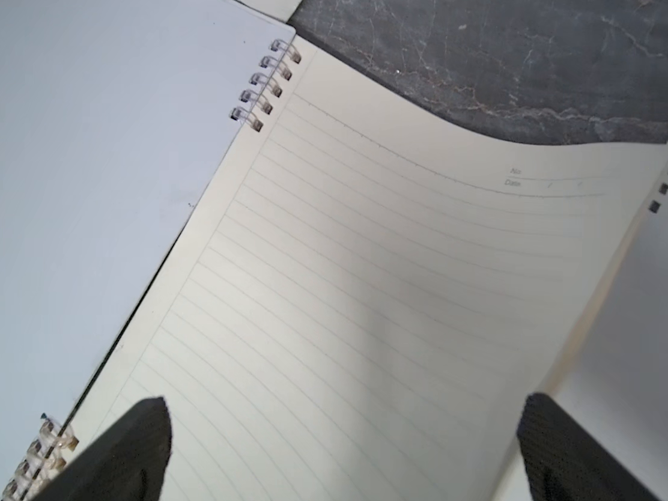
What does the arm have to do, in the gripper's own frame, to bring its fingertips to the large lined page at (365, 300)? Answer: right 1.0 centimeters, down 3.7 centimeters and forward 9.1 centimeters
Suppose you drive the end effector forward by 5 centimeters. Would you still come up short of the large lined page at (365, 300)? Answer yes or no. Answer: yes
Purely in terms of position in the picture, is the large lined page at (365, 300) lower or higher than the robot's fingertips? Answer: higher
